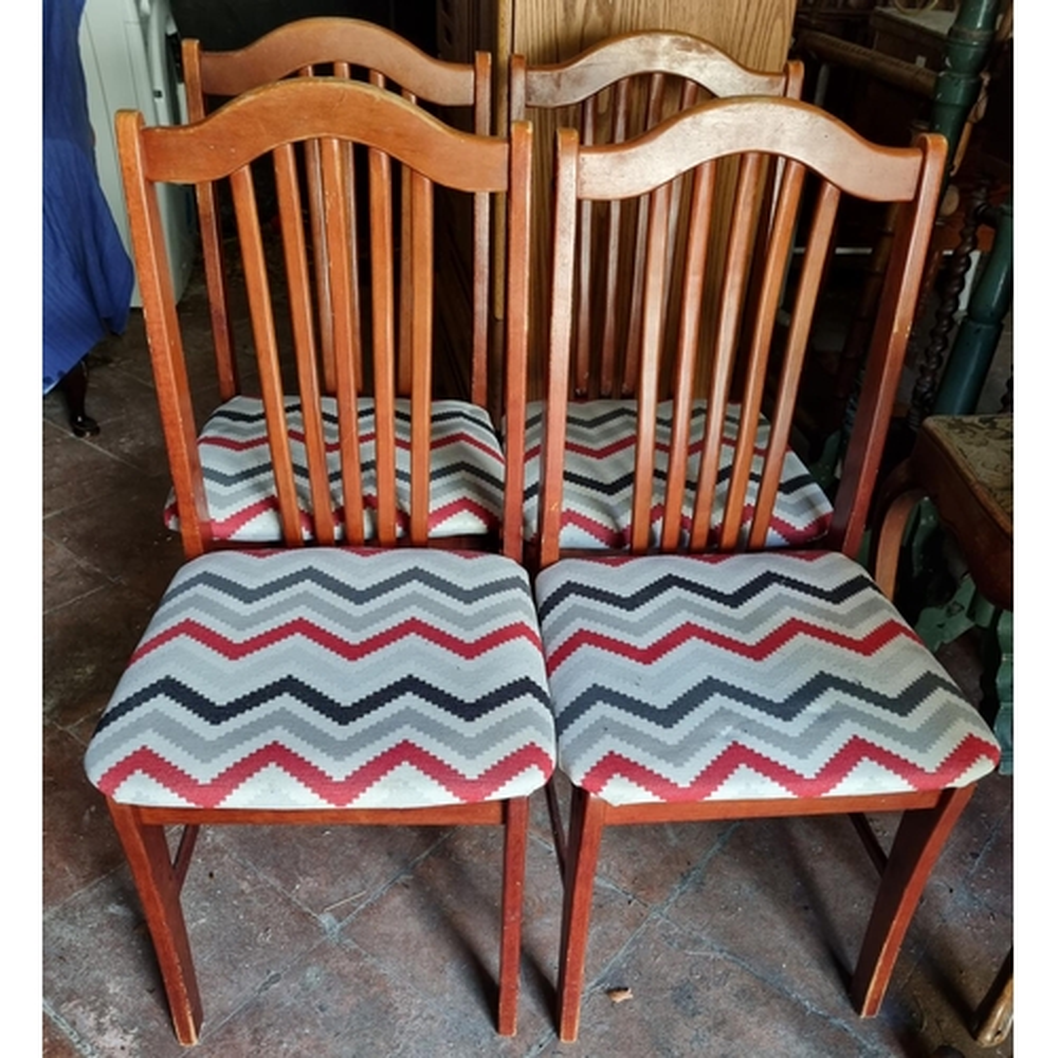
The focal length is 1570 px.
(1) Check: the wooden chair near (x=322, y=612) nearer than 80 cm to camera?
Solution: Nope.
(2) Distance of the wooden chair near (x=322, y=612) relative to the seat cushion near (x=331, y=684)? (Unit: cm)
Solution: ~10.6 cm.
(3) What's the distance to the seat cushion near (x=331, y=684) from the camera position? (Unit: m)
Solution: ~1.489 m.
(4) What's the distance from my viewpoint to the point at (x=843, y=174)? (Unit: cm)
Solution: ~152.3 cm.
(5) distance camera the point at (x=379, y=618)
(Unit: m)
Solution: ~1.567 m.
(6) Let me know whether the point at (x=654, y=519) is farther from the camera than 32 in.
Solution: Yep.
